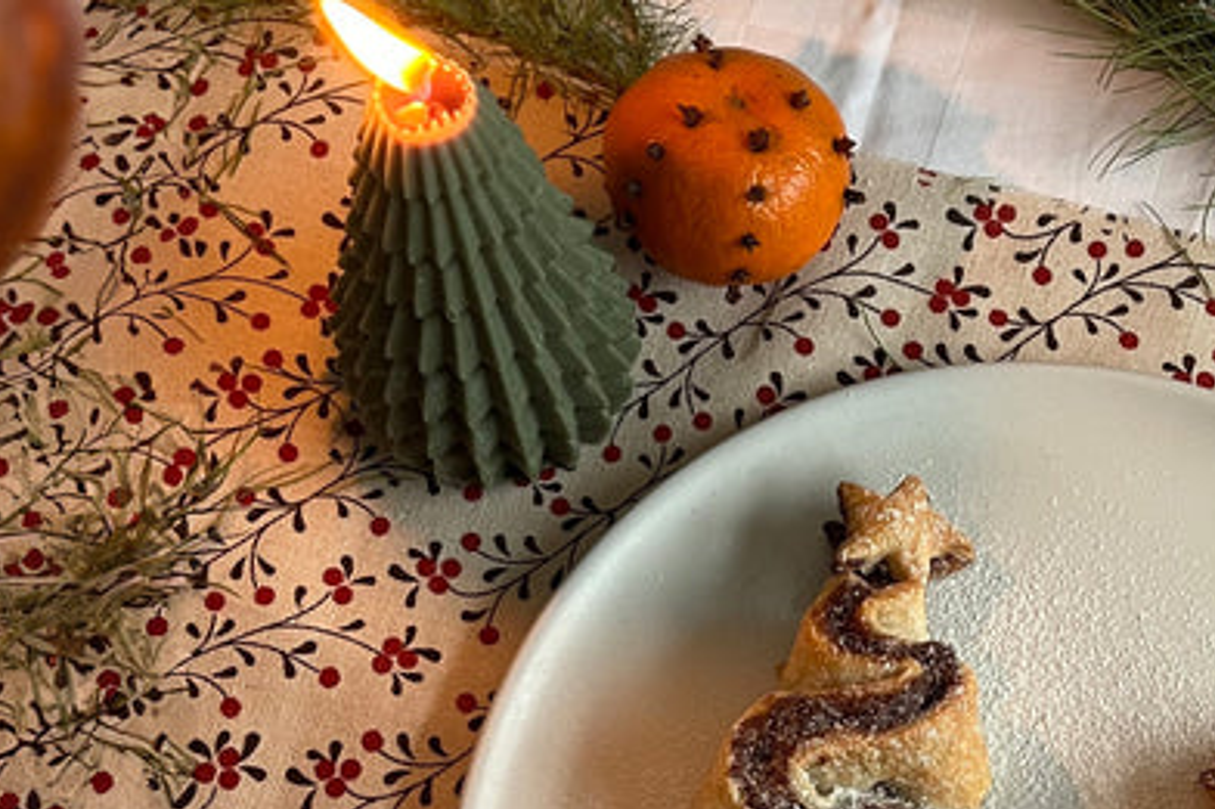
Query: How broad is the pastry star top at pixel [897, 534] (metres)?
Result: The span of the pastry star top at pixel [897, 534] from edge to edge is 0.033 metres.
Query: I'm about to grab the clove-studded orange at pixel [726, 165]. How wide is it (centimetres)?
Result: The real-world width of the clove-studded orange at pixel [726, 165] is close to 6.2 centimetres.
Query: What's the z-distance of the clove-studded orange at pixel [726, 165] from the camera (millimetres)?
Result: The distance between the lens and the clove-studded orange at pixel [726, 165] is 647 millimetres.
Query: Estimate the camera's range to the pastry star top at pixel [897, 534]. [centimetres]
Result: The distance between the lens and the pastry star top at pixel [897, 534] is 63.4 centimetres.
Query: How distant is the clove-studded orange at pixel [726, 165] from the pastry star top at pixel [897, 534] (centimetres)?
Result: Going straight from the pastry star top at pixel [897, 534] to the clove-studded orange at pixel [726, 165] covers 10.0 centimetres.
